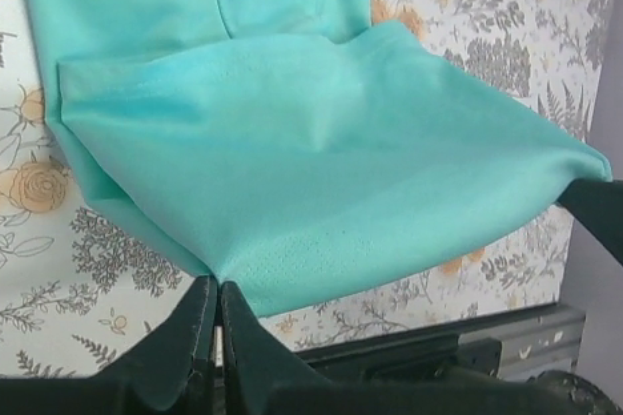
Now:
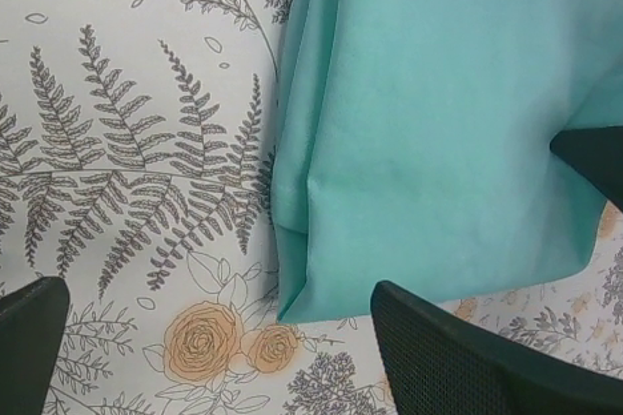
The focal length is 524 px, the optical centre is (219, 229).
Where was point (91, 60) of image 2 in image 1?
out of view
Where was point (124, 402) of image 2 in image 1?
out of view
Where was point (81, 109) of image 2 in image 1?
out of view
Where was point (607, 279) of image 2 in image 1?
hidden
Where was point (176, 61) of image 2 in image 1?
out of view
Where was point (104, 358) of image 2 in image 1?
out of view
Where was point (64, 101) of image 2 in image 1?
out of view
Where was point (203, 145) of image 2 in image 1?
out of view
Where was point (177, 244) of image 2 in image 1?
out of view
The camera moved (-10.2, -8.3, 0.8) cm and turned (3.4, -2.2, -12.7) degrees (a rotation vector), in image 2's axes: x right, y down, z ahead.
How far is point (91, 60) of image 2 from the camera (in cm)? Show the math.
Same point in image 1: out of view, so can't triangulate
Depth by eye ≈ 18.6 cm
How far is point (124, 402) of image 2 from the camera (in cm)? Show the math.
Same point in image 1: out of view, so can't triangulate
Depth by eye ≈ 22.6 cm
